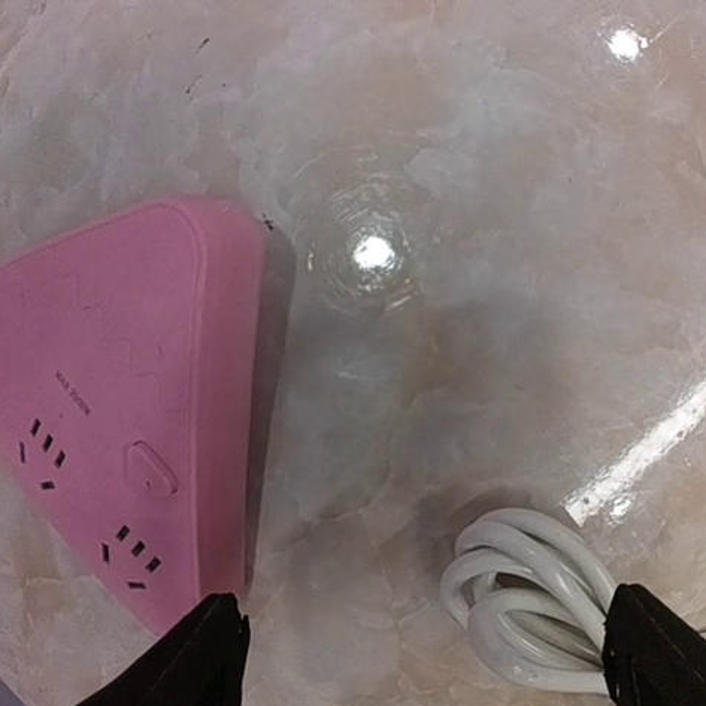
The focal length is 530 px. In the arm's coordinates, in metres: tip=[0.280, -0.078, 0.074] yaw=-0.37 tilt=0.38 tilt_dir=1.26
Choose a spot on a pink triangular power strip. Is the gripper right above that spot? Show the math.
Pink triangular power strip: at (99, 354)
Where the gripper would land: (428, 503)
Offset right in the picture ≈ -0.082 m
Offset up in the picture ≈ 0.052 m
Picture right, in the arm's axes = (cos(yaw), sin(yaw)) = (cos(-0.37), sin(-0.37)) = (0.932, -0.362)
Picture up, in the arm's axes = (-sin(yaw), cos(yaw)) = (0.362, 0.932)
Move = offset right × picture right + offset up × picture up = -0.082 × (0.932, -0.362) + 0.052 × (0.362, 0.932) = (-0.058, 0.078) m
Goal = tip + move = (0.280, -0.078) + (-0.058, 0.078) = (0.222, 0.000) m
Distance to move = √((-0.058)² + 0.078²) = 0.097 m
Lined up (within 0.02 m)? 0.097 ≥ 0.02, so no
